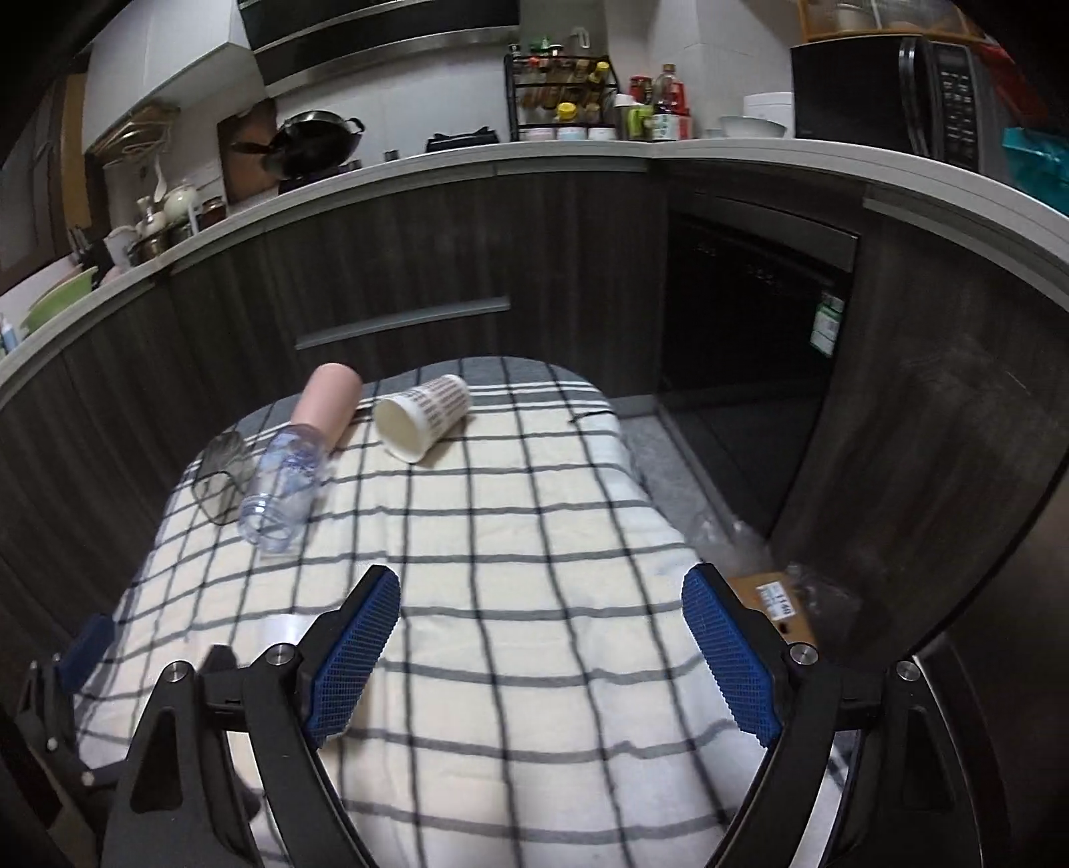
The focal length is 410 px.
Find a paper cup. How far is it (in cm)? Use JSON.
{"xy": [413, 420], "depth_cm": 36.6}
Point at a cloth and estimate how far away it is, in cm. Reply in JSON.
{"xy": [543, 712], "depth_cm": 21.0}
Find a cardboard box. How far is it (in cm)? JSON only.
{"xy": [766, 591], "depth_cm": 49.3}
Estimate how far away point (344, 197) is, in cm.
71.8
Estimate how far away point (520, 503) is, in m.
0.351
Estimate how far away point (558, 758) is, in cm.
18.5
